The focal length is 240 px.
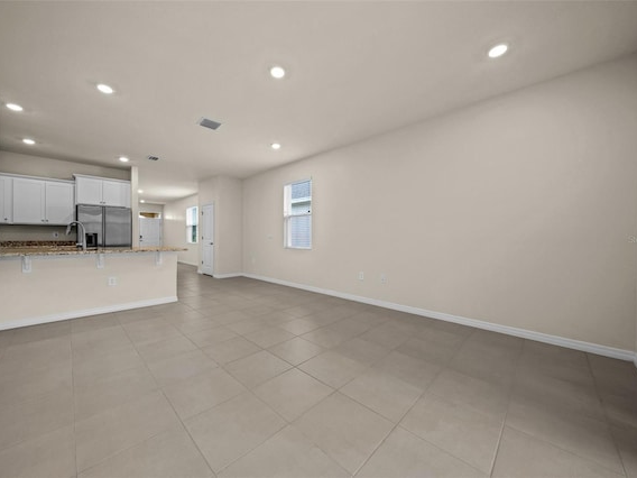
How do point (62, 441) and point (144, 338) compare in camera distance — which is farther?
point (144, 338)

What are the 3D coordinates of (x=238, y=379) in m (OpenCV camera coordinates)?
(-0.63, 1.09, 1.86)

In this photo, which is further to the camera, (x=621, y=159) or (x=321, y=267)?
(x=321, y=267)

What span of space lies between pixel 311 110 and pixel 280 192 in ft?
8.84

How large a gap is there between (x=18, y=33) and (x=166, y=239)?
1017cm

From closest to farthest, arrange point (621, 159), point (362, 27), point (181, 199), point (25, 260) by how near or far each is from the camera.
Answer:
point (362, 27) < point (621, 159) < point (25, 260) < point (181, 199)

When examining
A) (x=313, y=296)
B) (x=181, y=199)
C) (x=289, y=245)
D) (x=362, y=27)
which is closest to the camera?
(x=362, y=27)

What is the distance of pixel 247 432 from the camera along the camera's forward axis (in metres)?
1.36

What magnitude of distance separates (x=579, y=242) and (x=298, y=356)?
2.99m

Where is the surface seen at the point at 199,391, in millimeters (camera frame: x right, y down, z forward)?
(-865, 1093, 1719)

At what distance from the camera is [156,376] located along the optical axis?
188 centimetres

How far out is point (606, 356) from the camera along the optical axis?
243cm

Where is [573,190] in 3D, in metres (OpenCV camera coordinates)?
(2.55, -0.49, 2.57)

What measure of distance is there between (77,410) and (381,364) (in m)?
2.19

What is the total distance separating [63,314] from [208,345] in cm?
234

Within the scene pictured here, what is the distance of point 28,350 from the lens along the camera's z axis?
7.34ft

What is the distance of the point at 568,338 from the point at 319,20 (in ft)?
12.4

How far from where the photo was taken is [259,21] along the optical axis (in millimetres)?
1894

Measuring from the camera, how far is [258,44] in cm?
211

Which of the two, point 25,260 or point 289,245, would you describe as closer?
point 25,260

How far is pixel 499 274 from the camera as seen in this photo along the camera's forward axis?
2957mm

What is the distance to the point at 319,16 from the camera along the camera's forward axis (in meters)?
1.87

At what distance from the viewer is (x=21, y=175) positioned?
434cm
